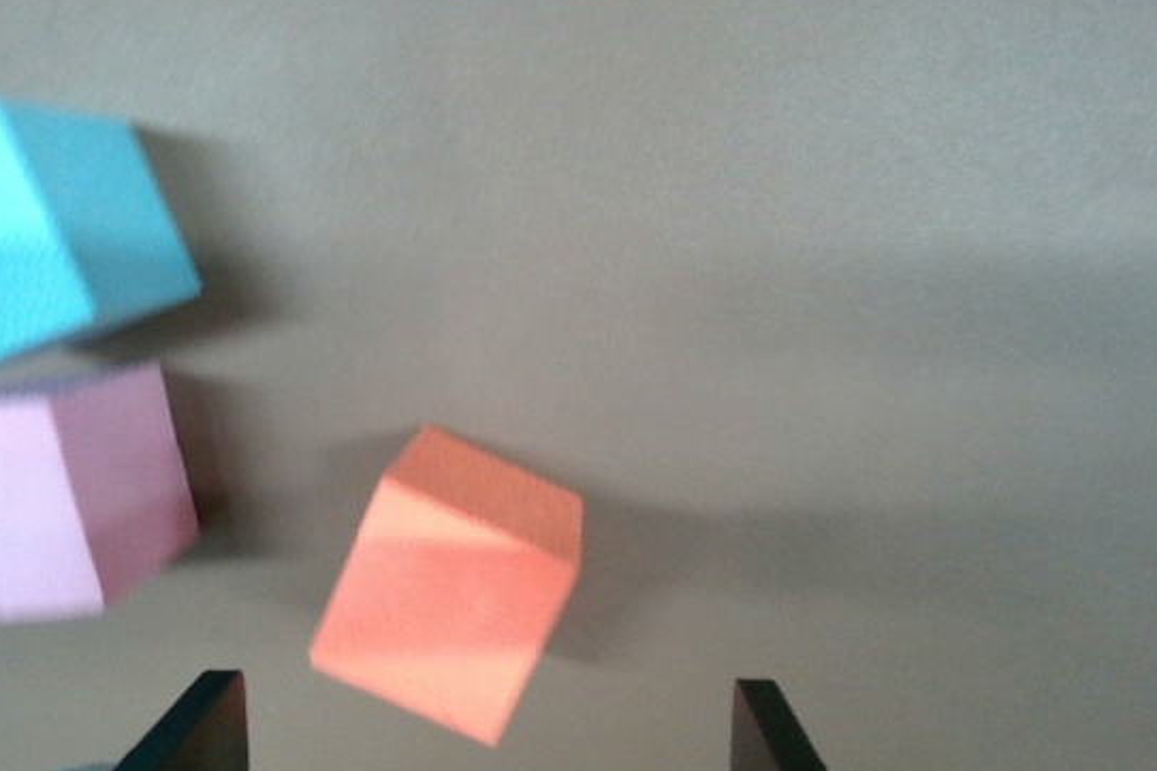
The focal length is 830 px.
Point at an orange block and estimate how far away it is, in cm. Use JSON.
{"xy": [462, 564], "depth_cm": 22.9}
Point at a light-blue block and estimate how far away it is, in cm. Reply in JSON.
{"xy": [16, 229], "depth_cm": 21.2}
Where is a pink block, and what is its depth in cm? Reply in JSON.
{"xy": [35, 505], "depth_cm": 23.4}
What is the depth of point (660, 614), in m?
0.291
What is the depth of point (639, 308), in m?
0.267
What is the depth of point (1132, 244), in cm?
25.2
